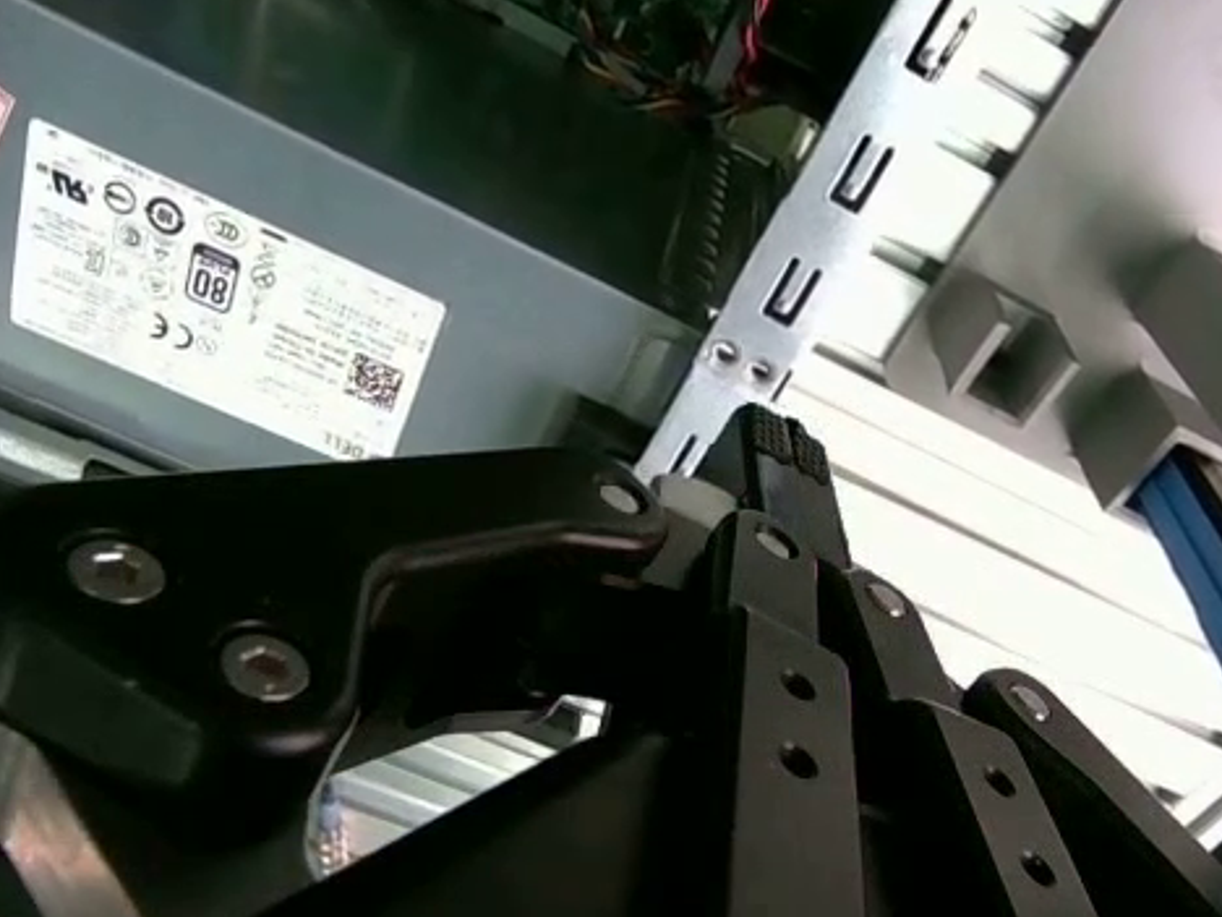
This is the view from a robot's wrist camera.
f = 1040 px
In the real scene, the white rectangular label located at column 144, row 275 and the grey power-supply box located at column 267, row 210 are separated by 3.0 centimeters, point to point.
A ruler laid along the white rectangular label located at column 144, row 275 would read about 7.8 centimeters.
The white rectangular label located at column 144, row 275 lies at roughly 19.4 centimeters from the camera.
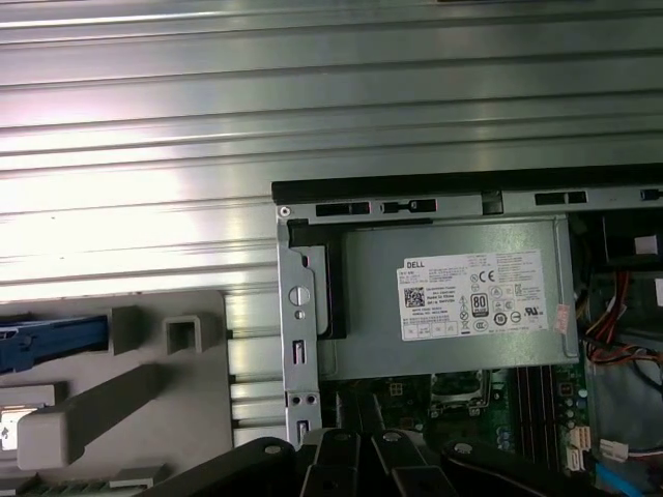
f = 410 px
The white rectangular label located at column 470, row 294 lies at roughly 21.4 centimeters from the camera.
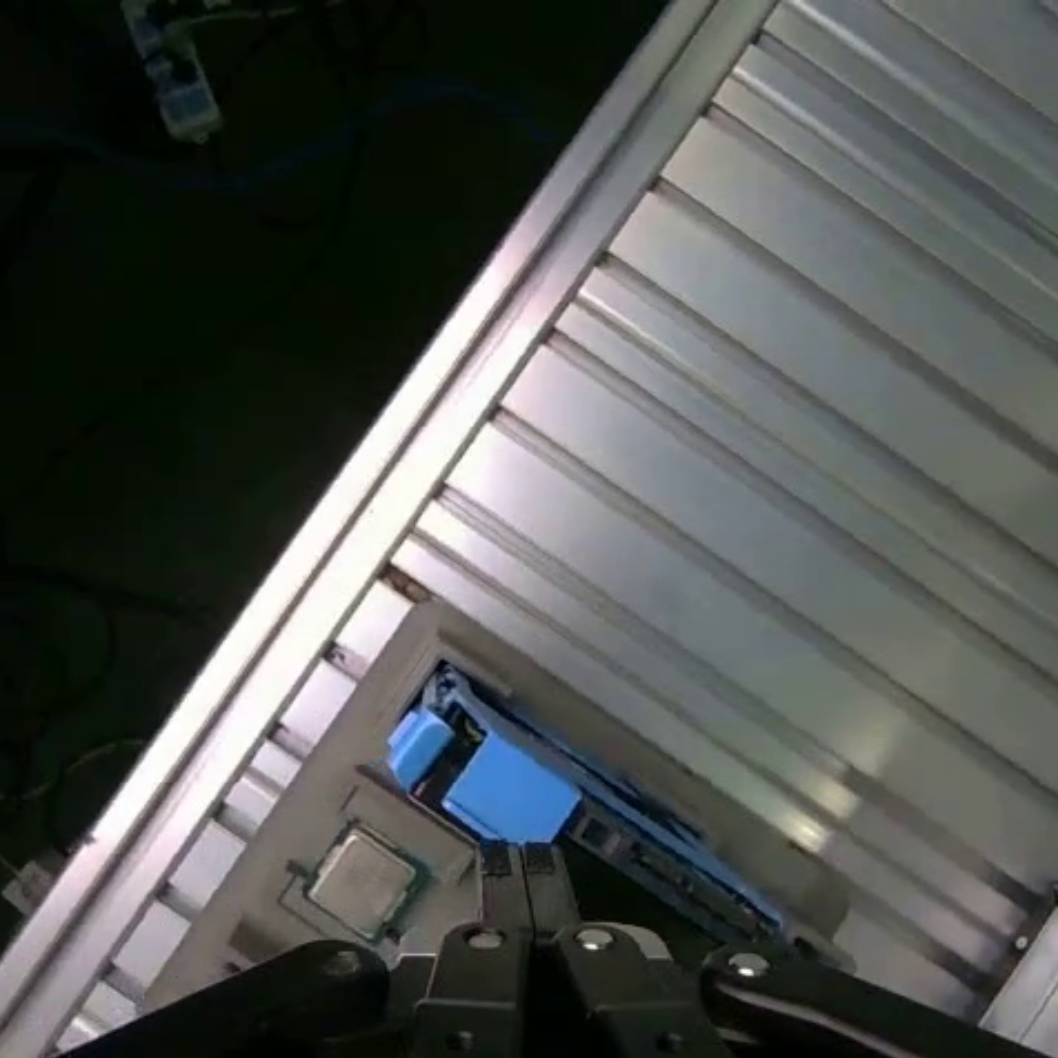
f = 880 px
The processor chip lies at roughly 34.0 centimeters from the camera.
